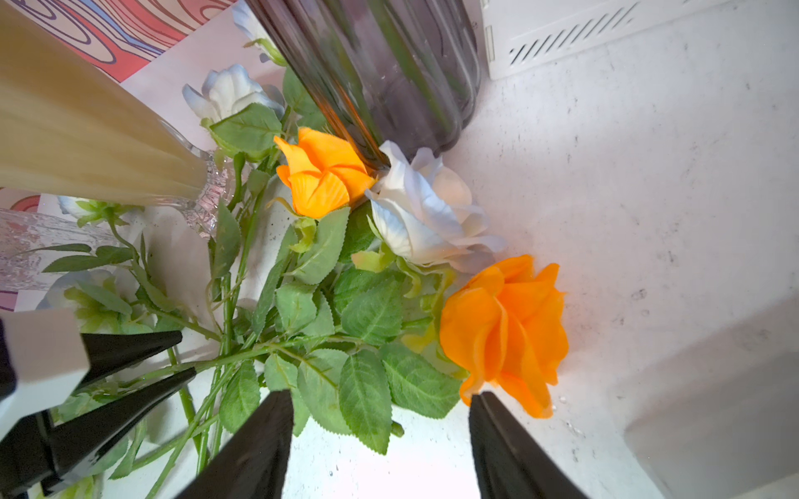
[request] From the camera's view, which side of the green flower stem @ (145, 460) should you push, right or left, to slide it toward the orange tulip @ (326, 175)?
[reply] left
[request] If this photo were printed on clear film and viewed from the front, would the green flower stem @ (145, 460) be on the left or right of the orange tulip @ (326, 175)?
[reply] left
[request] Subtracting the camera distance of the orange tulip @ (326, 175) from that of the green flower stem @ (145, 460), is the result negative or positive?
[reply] positive
